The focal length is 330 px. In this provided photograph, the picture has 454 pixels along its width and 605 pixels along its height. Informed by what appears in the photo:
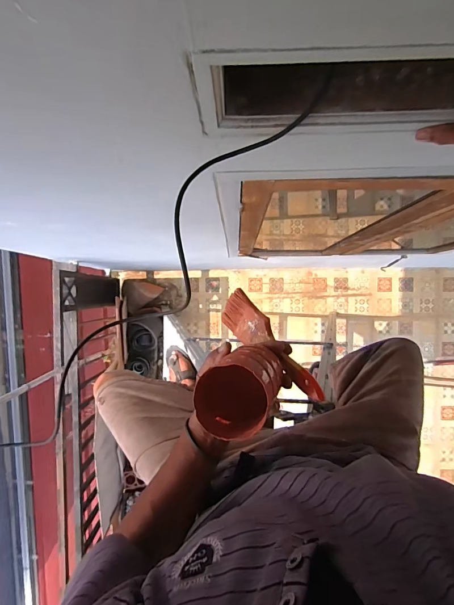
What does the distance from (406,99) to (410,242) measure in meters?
2.402

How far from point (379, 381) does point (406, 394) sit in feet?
0.173

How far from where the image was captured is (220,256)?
2.077 meters

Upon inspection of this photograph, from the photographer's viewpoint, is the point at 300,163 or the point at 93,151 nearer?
the point at 300,163

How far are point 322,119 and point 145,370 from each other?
219.1 cm

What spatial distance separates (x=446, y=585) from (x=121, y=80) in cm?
127.3

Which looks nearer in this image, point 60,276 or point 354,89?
point 354,89

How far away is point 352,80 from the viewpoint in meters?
0.400

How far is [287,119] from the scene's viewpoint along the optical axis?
0.415 meters

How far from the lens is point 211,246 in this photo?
2030 mm

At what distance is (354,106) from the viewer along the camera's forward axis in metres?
0.404

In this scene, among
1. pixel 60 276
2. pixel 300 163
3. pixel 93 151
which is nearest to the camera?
pixel 300 163

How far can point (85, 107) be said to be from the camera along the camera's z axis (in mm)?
1048

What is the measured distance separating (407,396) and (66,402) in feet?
5.845

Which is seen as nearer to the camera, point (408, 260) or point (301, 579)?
point (301, 579)

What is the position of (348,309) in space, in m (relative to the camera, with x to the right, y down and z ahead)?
(0.931, 0.054, 2.572)

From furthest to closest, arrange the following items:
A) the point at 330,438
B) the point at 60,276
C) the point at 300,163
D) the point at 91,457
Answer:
the point at 91,457 > the point at 60,276 > the point at 300,163 > the point at 330,438

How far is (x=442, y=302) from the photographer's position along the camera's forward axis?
8.271 feet

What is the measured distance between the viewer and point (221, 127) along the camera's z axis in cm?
42.0

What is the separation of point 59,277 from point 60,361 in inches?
16.86

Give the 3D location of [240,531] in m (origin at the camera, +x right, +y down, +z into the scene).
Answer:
(0.012, 0.201, 0.293)

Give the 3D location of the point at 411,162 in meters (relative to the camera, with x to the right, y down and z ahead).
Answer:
(0.327, -0.248, 0.594)

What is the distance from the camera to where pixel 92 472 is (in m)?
2.006
